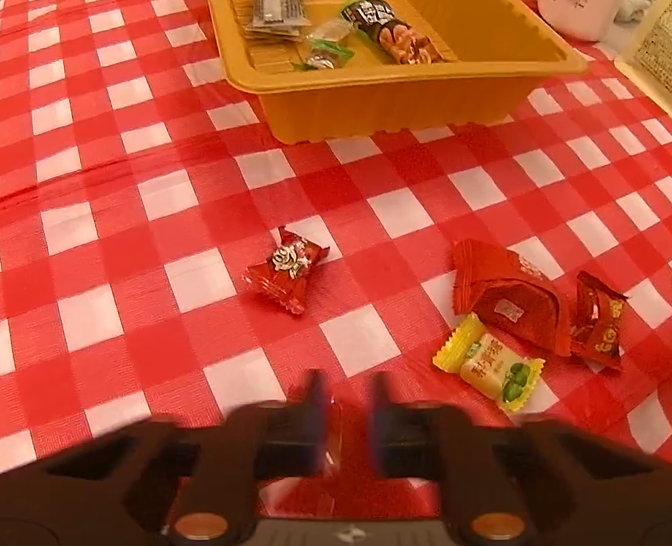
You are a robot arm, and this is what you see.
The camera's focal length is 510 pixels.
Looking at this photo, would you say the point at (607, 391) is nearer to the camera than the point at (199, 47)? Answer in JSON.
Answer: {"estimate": true}
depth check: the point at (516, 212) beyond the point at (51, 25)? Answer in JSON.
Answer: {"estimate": false}
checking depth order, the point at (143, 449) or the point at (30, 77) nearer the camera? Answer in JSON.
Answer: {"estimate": "point at (143, 449)"}
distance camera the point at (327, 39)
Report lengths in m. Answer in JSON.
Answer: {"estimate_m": 0.338}
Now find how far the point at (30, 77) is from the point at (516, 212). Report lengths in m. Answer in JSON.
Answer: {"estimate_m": 0.349}
